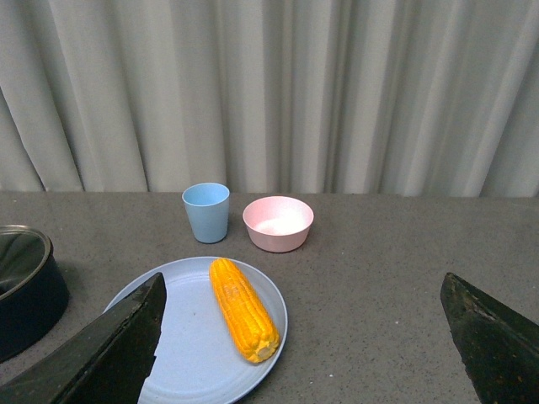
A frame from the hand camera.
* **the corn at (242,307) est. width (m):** 0.047
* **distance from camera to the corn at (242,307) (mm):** 387
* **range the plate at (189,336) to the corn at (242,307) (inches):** 3.2
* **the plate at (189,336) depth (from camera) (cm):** 40.8
